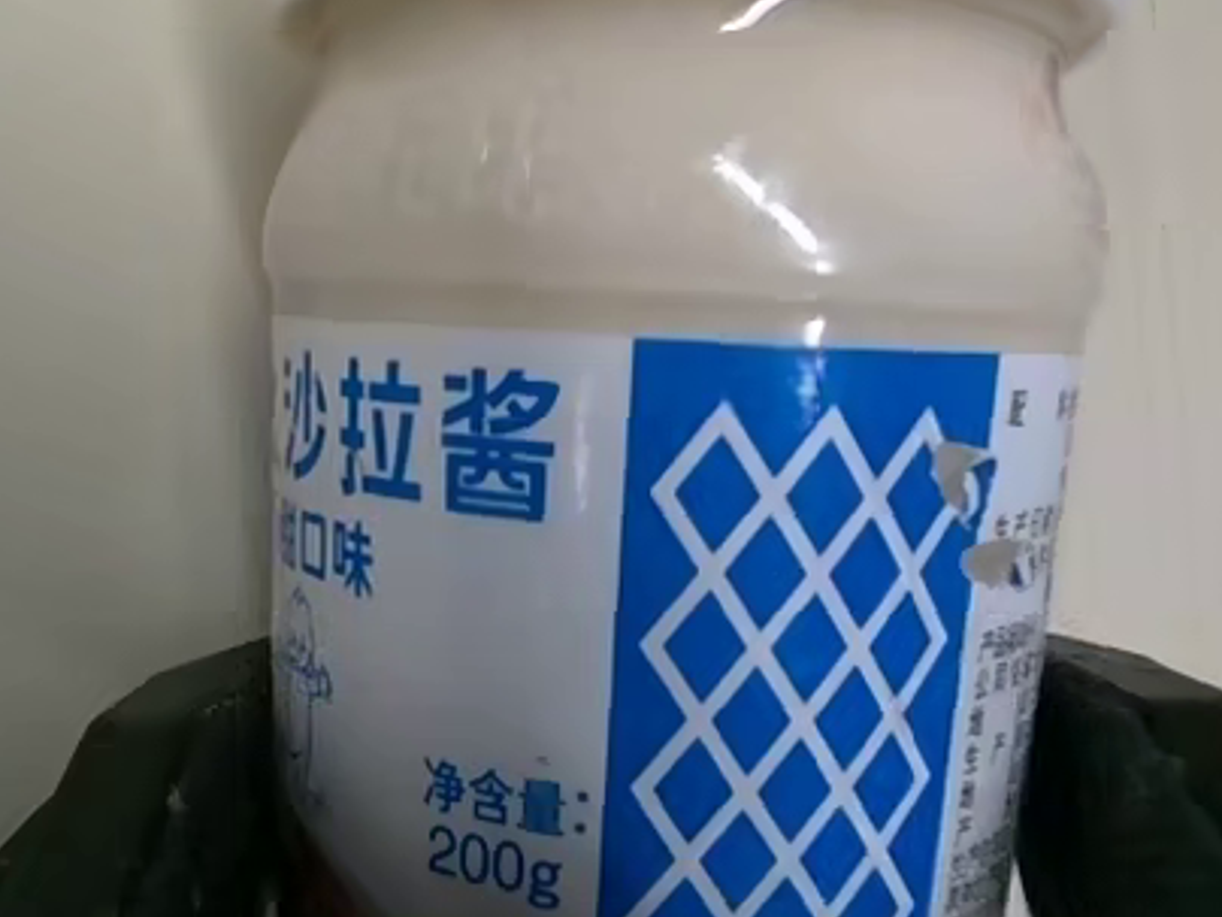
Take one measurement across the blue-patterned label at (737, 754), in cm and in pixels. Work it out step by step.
Real size ≈ 4.8 cm
Endpoints: (284, 732), (1021, 769)
Size in the image = √((1021 − 284)² + (769 − 732)²) = 738 px
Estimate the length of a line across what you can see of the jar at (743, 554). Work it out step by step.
Real size ≈ 4.8 cm
Endpoints: (274, 533), (1048, 569)
Size in the image = √((1048 − 274)² + (569 − 533)²) = 775 px
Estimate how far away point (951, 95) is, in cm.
6.5
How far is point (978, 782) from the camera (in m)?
0.07
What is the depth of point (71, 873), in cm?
6.4
